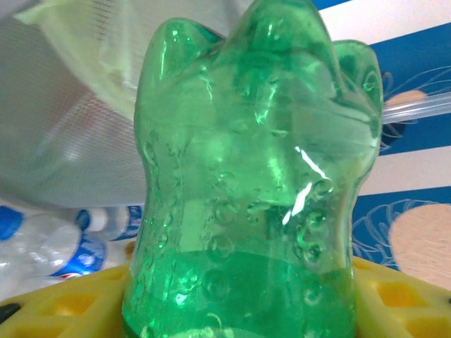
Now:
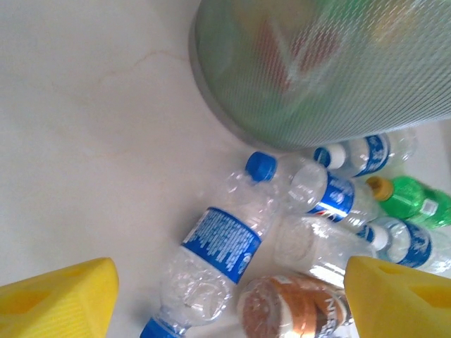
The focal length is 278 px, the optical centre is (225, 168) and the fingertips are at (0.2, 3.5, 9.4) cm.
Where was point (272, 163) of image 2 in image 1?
[16, 219]
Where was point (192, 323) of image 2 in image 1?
out of view
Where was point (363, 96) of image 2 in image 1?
[108, 175]
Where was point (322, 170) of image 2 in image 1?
[76, 232]
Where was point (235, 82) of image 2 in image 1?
out of view
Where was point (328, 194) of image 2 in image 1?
[76, 256]
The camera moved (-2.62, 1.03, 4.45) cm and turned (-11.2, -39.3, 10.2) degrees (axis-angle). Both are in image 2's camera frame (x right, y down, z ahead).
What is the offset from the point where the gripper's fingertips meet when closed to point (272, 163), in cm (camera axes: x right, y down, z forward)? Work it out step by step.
In image 1: (16, 219)
Lens distortion: small
Corrected for the turn = (16, 219) rotated by (11.2, 39.3, -10.2) degrees = (242, 171)
Shift in x = 242 - 272 = -30 px
Pixels from centre = 242 - 225 = 17 px
Depth = (focal length · move right - pixels from centre · move ahead) / shift = (278 · (-2.62) - 17 · 4.45) / (-30) = (-728.36 - 75.65) / (-30) = -804.01 / (-30) = 26.8 cm
Right of the camera = (x - centre x) · depth / focal length = (272 - 225) · 26.8 / 278 = 4.5 cm
Down from the camera = (y - centre y) · depth / focal length = (163 - 168) · 26.8 / 278 = -0.5 cm
From the fingertips = (right, down, depth) - fingertips = (4.5, -0.5, 26.8) - (0.2, 3.5, 9.4) = (4.3, -4.0, 17.4) cm
Between the fingers? no
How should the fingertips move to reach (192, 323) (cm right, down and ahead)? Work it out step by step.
In image 1: out of view, so can't triangulate
Estimated depth ≈ 20.6 cm
Right of the camera = (x - centre x) · depth / focal length = (192 - 225) · 20.6 / 278 = -2.4 cm
Down from the camera = (y - centre y) · depth / focal length = (323 - 168) · 20.6 / 278 = 11.5 cm
From the fingertips = (right, down, depth) - fingertips = (-2.4, 11.5, 20.6) - (0.2, 3.5, 9.4) = (-2.6, 8.0, 11.2) cm
Between the fingers? no
